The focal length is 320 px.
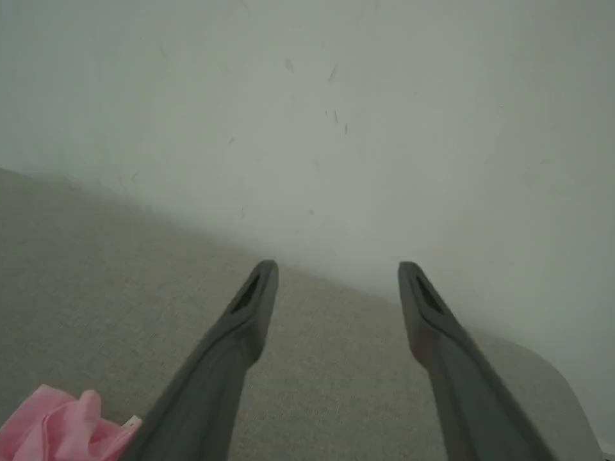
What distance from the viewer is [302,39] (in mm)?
404

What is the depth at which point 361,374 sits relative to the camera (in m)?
0.317

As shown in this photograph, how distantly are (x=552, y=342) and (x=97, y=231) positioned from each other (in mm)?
743

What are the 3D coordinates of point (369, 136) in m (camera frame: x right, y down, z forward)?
(0.089, -0.135, 0.443)

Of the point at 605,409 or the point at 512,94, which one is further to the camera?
the point at 605,409

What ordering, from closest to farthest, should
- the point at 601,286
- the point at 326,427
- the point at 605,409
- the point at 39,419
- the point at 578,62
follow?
the point at 39,419
the point at 326,427
the point at 578,62
the point at 601,286
the point at 605,409

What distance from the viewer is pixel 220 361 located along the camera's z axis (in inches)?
2.78

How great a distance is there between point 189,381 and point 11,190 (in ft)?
1.846

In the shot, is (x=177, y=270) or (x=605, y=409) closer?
(x=177, y=270)

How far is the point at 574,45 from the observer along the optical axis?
12.04 inches

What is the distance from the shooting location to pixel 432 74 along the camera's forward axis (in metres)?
0.373

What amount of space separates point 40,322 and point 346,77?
0.426m

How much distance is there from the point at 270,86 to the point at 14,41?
48.6 centimetres

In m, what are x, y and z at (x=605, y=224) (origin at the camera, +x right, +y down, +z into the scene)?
(0.413, -0.008, 0.389)

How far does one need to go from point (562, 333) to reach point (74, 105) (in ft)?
3.142

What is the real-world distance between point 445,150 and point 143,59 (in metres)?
0.473

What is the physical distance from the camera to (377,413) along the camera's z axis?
287 millimetres

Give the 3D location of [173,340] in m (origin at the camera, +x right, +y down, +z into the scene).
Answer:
(-0.128, 0.105, 0.314)

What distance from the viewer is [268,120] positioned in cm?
48.7

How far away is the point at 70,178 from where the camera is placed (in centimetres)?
63.9

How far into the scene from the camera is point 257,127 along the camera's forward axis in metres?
0.499

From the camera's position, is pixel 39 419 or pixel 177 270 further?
pixel 177 270

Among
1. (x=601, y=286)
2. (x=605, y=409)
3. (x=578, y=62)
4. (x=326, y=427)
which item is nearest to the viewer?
(x=326, y=427)
